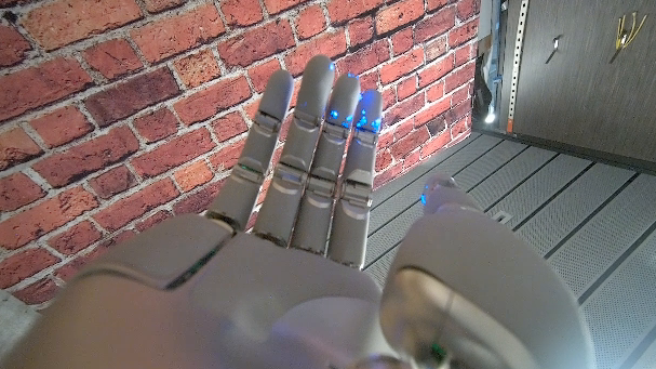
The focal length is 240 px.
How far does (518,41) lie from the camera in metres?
1.670

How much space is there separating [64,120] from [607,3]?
2.243 m

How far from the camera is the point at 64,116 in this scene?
0.490m

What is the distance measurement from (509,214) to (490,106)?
102.1 cm

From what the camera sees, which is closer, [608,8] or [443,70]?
[443,70]

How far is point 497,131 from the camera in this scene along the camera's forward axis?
2103 mm

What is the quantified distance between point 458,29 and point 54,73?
3.591ft

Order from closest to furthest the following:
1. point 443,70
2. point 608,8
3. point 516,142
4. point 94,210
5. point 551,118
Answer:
point 94,210 < point 443,70 < point 608,8 < point 551,118 < point 516,142

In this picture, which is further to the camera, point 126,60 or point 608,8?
point 608,8

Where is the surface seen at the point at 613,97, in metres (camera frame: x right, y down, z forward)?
(1.635, -0.456, 1.389)

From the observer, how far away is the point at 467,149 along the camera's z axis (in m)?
2.088

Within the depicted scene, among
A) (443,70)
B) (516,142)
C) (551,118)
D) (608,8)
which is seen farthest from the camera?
(516,142)

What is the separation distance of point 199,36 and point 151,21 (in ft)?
0.279

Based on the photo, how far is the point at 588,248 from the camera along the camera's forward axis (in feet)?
3.874

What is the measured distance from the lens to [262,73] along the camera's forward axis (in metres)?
0.620

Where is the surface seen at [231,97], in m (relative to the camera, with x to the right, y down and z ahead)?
(-0.241, -0.199, 0.609)

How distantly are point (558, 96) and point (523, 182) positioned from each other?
0.563 m

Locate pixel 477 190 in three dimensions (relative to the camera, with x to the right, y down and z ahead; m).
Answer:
(1.063, 0.045, 1.710)

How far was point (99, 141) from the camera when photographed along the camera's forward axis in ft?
1.731

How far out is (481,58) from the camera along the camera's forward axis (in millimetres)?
1951

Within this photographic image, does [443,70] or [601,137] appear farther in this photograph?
[601,137]

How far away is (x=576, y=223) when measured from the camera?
4.228 feet

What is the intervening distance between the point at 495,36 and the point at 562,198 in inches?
45.29
